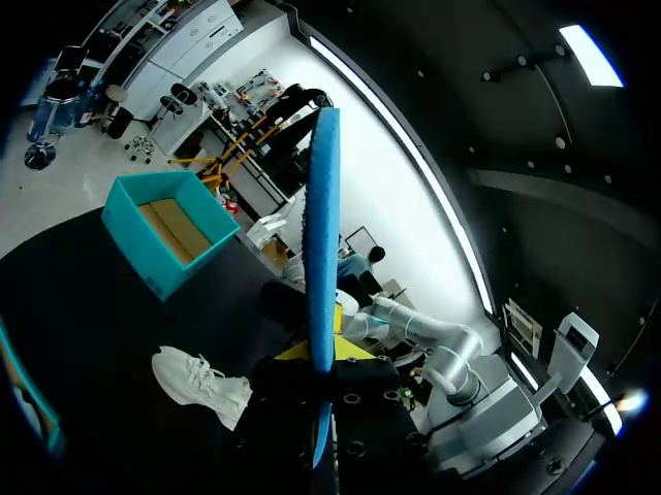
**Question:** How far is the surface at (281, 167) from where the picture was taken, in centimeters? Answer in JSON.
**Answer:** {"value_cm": 255.4}

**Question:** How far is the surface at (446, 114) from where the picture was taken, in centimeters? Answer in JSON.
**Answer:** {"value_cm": 227.3}

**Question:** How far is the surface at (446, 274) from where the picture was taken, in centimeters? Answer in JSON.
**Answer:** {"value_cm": 363.3}

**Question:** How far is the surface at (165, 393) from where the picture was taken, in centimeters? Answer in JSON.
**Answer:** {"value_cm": 26.8}

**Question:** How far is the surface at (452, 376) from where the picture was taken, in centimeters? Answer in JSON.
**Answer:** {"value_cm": 43.3}

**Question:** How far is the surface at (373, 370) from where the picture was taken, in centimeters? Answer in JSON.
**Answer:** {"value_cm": 7.9}

